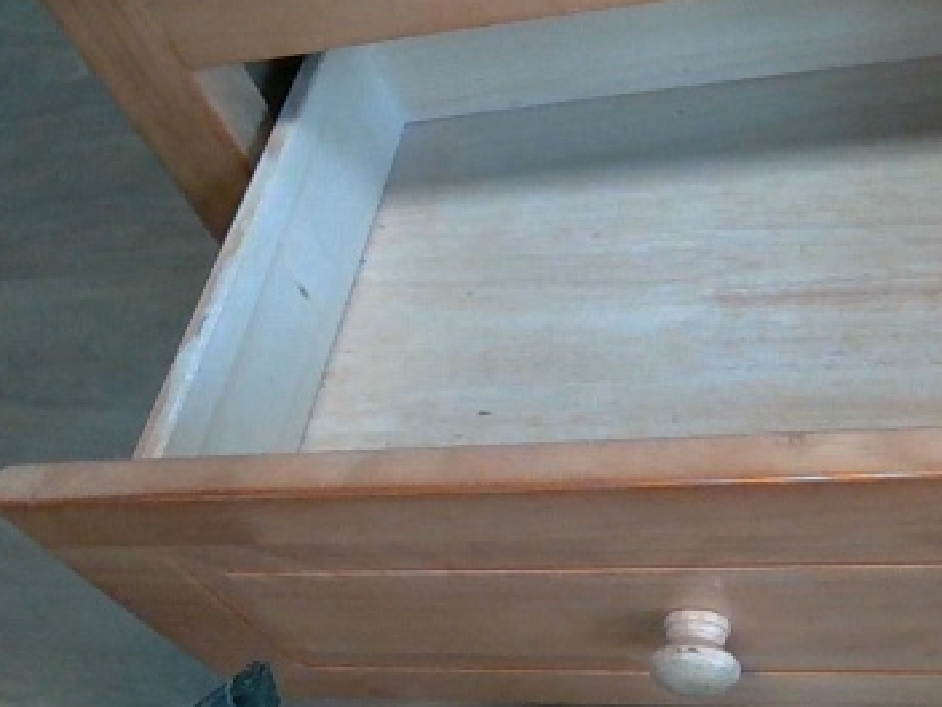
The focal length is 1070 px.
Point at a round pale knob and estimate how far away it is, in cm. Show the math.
Location: (694, 668)
Edge pixels: (695, 611), (695, 694)
Apparent span = 694 - 611 = 83 px
Actual span ≈ 2.2 cm
Distance = focal length · actual span / apparent span = 1070 · 2.2 / 83 = 28.4 cm
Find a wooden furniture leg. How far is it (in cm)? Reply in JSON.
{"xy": [199, 119], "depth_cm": 40.5}
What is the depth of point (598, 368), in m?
0.41
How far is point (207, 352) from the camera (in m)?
0.36
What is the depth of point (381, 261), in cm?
46.7
